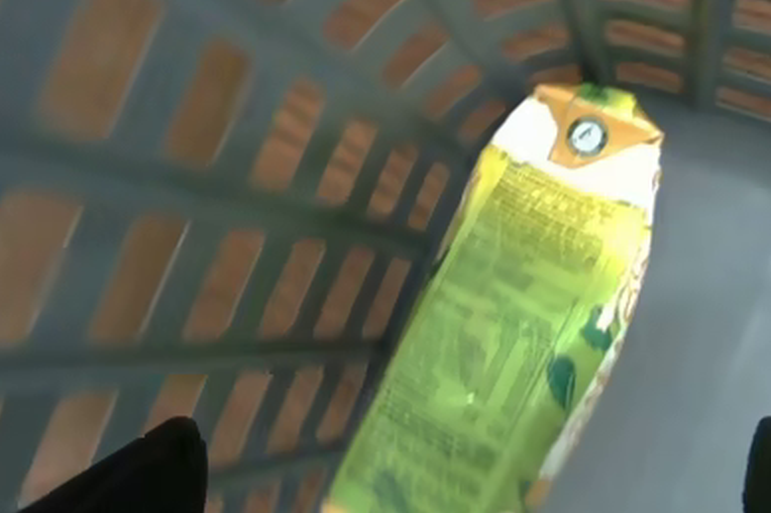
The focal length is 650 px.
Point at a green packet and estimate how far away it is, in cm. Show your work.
Position in the image: (498, 369)
Edges: (423, 292), (607, 375)
Apparent size = √((607 - 423)² + (375 - 292)²) = 202 px
True size ≈ 5.5 cm
Depth = focal length · true size / apparent size = 650 · 5.5 / 202 = 17.7 cm
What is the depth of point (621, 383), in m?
0.20
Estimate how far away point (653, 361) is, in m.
0.20
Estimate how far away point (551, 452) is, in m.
0.17
